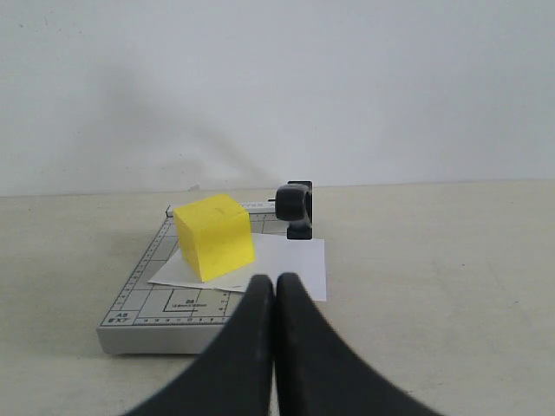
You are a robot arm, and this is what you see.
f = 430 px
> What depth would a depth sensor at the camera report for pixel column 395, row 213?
about 61 centimeters
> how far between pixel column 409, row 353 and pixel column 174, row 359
about 21 centimeters
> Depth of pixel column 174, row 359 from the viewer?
about 40 centimeters
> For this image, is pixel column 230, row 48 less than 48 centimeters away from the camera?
no
